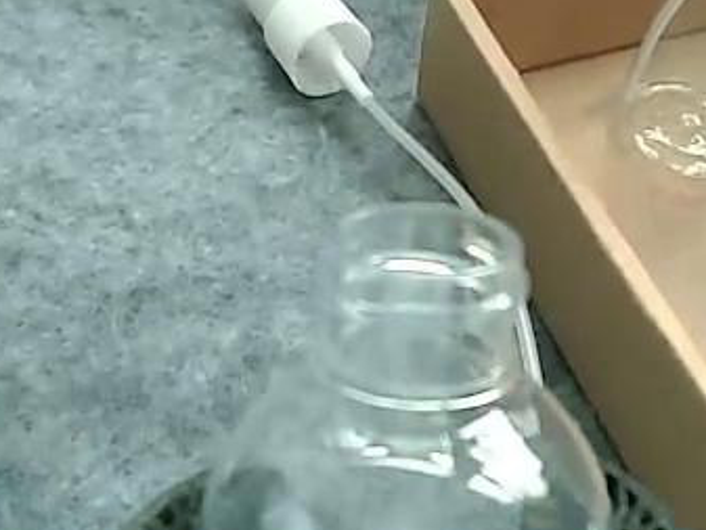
- Distance of the spot at pixel (359,103) from camera < 0.5 meters? Write 1 for yes and 0 for no.
- 1
- What depth would a depth sensor at the camera report for the spot at pixel (153,298) (m)? Roughly is fine.
- 0.21 meters
- Hey, which is nearer the camera, the spot at pixel (214,51) or the spot at pixel (118,359)?
- the spot at pixel (118,359)
- Tell me the distance from the viewpoint to the spot at pixel (153,61). Use m. Roughly is fine.
- 0.25 meters
- the spot at pixel (70,202) further from lens than the spot at pixel (663,89)
Write 1 for yes and 0 for no.
- 0
- How far apart are the spot at pixel (153,61) and the spot at pixel (70,202) in real space, point to point (m)? Roughly is fine.
- 0.05 meters
